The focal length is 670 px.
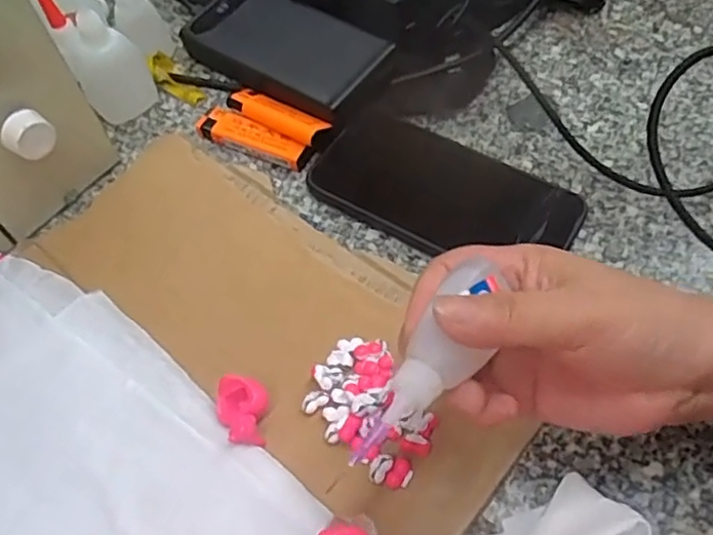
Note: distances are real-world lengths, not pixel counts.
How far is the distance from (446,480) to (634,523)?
0.286 feet

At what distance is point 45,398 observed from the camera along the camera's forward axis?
354 mm

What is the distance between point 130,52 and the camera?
461mm

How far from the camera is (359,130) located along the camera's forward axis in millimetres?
437

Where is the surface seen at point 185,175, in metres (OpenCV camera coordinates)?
(-0.113, -0.061, 0.450)

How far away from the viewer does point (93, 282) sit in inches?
15.61

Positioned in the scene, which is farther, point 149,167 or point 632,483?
point 149,167

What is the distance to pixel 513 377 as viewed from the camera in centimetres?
28.3

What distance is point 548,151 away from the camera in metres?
0.441

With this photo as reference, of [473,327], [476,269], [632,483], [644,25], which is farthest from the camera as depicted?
[644,25]

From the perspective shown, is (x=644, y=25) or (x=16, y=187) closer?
(x=16, y=187)

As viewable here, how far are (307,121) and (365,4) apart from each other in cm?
9.4

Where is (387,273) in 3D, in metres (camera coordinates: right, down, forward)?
(0.018, 0.004, 0.399)

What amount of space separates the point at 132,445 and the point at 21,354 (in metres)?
0.085

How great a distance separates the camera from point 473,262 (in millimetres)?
267

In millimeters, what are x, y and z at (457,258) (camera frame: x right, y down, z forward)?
(42, -4, 279)

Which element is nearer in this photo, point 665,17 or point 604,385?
point 604,385

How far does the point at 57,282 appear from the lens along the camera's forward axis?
39.2 centimetres

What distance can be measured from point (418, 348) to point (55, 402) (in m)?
0.211

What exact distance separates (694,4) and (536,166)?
208 mm

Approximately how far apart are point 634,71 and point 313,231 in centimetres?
25.9

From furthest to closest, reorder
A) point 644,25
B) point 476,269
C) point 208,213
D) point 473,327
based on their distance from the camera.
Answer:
point 644,25 → point 208,213 → point 476,269 → point 473,327

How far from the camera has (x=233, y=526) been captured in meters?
0.317
